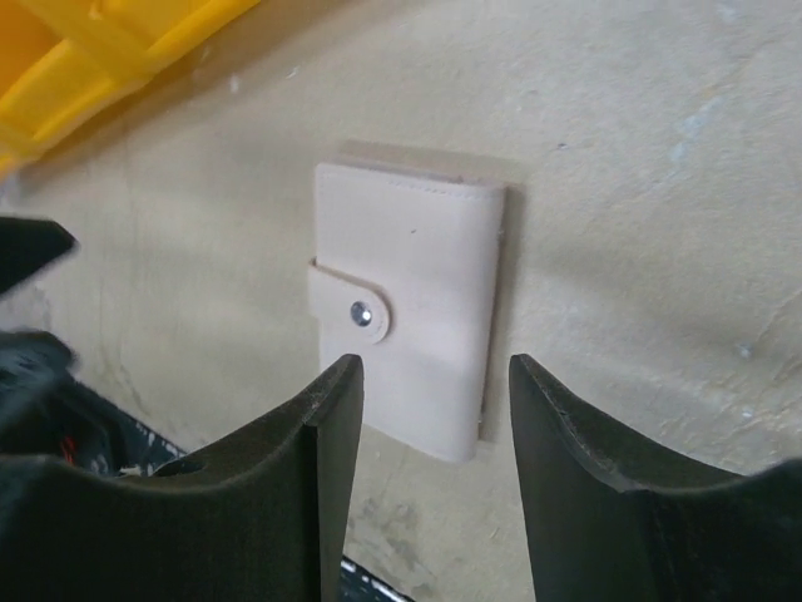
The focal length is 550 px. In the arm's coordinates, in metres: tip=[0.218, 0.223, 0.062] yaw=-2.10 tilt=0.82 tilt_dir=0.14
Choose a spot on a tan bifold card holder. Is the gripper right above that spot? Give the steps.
Tan bifold card holder: at (402, 269)
Where the gripper would land: (520, 317)
Offset right in the picture ≈ -0.040 m
Offset up in the picture ≈ 0.015 m
Picture right, in the arm's axes = (cos(yaw), sin(yaw)) = (cos(-2.10), sin(-2.10)) = (-0.505, -0.863)
Picture up, in the arm's axes = (-sin(yaw), cos(yaw)) = (0.863, -0.505)
Move = offset right × picture right + offset up × picture up = -0.040 × (-0.505, -0.863) + 0.015 × (0.863, -0.505) = (0.033, 0.027) m
Target = tip + move = (0.218, 0.223) + (0.033, 0.027) = (0.251, 0.250) m
Distance to move = √(0.033² + 0.027²) = 0.043 m
Lined up (within 0.02 m)? 0.043 ≥ 0.02, so no
